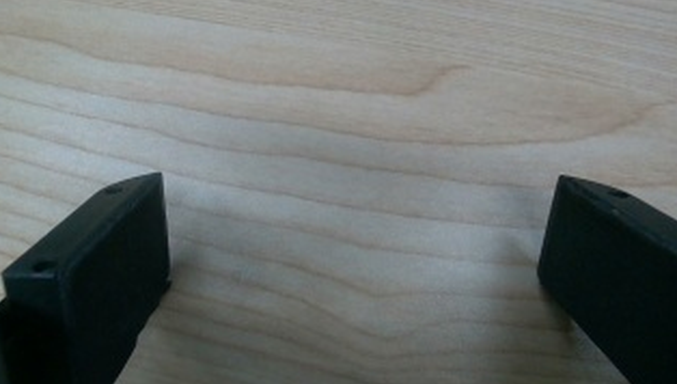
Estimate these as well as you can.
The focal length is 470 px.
I want to know how far the spot at pixel <453, 91> is from the camera. Give it in m. -> 0.125 metres.
The spot at pixel <292, 188> is how far from the spot at pixel <531, 154>? Give it in m. -> 0.059 metres.
Let me know the depth of the spot at pixel <292, 188>. Give it in m. -> 0.110 metres.
Depth of the spot at pixel <391, 270> from the viewer? Give it in m. -> 0.103 metres.
So how far away from us is the spot at pixel <31, 229> in this picture? Give it in m. -> 0.102 metres.
If I'm looking through this camera, how far away is the spot at pixel <251, 154>? Give it in m. -> 0.114 metres.
